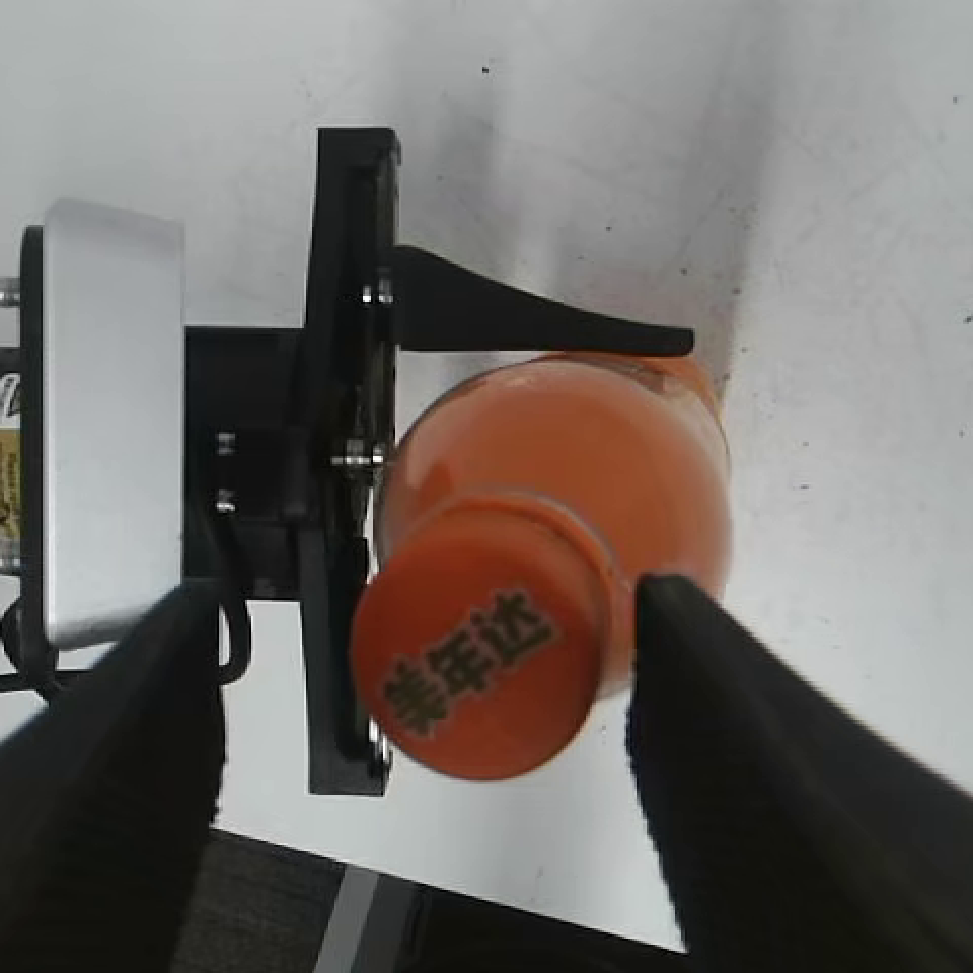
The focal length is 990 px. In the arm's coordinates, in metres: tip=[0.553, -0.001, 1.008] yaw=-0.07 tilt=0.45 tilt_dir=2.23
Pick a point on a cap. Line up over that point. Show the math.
Cap: at (481, 623)
Going straight down, the gripper lands at: (428, 658)
Error right in the image ≈ 0.009 m
Error up in the image ≈ 0.007 m
Image right, in the arm's axes = (cos(yaw), sin(yaw)) = (cos(-0.07), sin(-0.07)) = (0.998, -0.070)
Image up, in the arm's axes = (-sin(yaw), cos(yaw)) = (0.070, 0.998)
Move = error right × image right + error up × image up = 0.009 × (0.998, -0.070) + 0.007 × (0.070, 0.998) = (0.009, 0.006) m
New position = tip + move = (0.553, -0.001) + (0.009, 0.006) = (0.562, 0.005) m
Distance to move = √(0.009² + 0.006²) = 0.011 m
Lined up before the move (within 0.02 m)? 0.011 < 0.02, so yes
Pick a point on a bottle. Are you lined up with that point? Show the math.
Bottle: at (562, 477)
Going straight down, the gripper lands at: (428, 658)
Error right in the image ≈ 0.011 m
Error up in the image ≈ 0.018 m
Image right, in the arm's axes = (cos(yaw), sin(yaw)) = (cos(-0.07), sin(-0.07)) = (0.998, -0.070)
Image up, in the arm's axes = (-sin(yaw), cos(yaw)) = (0.070, 0.998)
Move = error right × image right + error up × image up = 0.011 × (0.998, -0.070) + 0.018 × (0.070, 0.998) = (0.012, 0.017) m
New position = tip + move = (0.553, -0.001) + (0.012, 0.017) = (0.565, 0.016) m
Distance to move = √(0.012² + 0.017²) = 0.021 m
Lined up (within 0.02 m)? 0.021 ≥ 0.02, so no
